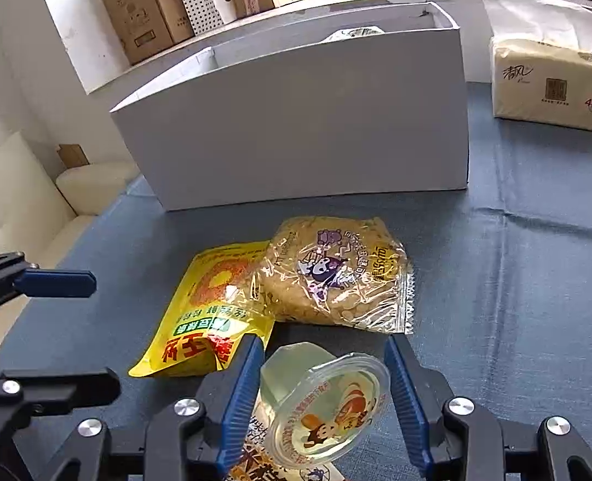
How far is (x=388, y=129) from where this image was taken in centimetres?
21.0

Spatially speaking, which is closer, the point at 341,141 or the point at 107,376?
the point at 107,376

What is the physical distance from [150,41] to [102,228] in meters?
0.727

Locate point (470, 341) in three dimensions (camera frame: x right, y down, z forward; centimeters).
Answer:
(8.5, 4.9, 14.5)

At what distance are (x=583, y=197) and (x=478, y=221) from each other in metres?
0.096

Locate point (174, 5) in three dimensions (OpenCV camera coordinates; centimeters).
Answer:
(-34.2, -64.3, 71.3)

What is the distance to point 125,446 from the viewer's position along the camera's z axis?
0.063 meters

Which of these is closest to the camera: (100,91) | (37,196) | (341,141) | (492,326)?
(492,326)

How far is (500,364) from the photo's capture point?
0.130 m

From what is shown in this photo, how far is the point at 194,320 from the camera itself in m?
0.179

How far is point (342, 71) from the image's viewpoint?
0.190 meters

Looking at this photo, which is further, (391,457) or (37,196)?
(37,196)

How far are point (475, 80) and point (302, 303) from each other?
40.7 centimetres

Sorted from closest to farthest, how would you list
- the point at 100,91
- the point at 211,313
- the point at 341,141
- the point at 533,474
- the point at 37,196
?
the point at 533,474 < the point at 211,313 < the point at 341,141 < the point at 100,91 < the point at 37,196

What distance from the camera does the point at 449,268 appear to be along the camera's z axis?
180 mm

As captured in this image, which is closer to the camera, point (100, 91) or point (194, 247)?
point (194, 247)

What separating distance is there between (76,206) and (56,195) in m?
0.109

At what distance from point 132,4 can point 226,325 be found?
98.9cm

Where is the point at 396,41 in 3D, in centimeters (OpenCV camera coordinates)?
(5.6, -11.8, 16.6)

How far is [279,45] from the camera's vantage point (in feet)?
1.201

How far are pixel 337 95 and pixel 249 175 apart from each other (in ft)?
0.330

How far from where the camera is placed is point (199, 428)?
0.073m

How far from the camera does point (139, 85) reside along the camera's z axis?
67.3 centimetres
